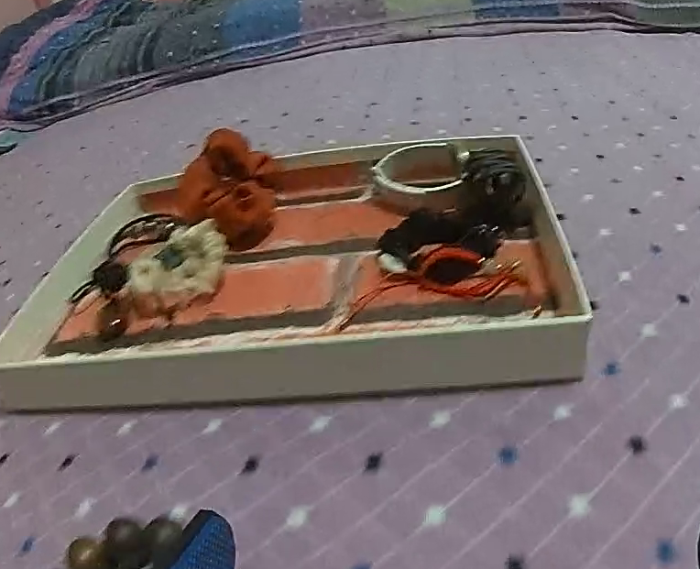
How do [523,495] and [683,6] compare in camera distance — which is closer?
[523,495]

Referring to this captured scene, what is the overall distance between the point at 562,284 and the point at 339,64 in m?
0.720

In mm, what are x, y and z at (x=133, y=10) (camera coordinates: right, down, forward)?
(-670, -814, 1458)

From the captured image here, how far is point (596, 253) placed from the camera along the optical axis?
316mm

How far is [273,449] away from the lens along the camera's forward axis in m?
0.233

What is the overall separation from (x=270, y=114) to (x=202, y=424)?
50.6 centimetres

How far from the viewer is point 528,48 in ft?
2.718

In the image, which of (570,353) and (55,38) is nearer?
(570,353)

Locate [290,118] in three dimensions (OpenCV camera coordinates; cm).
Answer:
(-7.4, -19.4, 64.5)

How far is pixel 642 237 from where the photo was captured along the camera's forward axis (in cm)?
32.0

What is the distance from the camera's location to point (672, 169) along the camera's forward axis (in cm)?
39.3

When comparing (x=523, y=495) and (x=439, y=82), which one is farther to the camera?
(x=439, y=82)

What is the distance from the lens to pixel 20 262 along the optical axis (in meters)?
0.488

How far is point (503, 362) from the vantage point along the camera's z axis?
233mm

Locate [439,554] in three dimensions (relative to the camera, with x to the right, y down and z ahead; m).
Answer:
(0.028, 0.091, 0.174)

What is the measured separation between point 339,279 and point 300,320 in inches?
1.61

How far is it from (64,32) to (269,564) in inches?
62.53

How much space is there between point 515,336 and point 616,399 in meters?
0.053

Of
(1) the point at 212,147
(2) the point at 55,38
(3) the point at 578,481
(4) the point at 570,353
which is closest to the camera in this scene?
(3) the point at 578,481

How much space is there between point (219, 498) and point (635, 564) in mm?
160

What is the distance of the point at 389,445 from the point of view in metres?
0.223

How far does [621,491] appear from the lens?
0.179 metres

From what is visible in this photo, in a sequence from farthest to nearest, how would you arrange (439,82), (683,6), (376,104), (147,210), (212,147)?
1. (683,6)
2. (439,82)
3. (376,104)
4. (147,210)
5. (212,147)
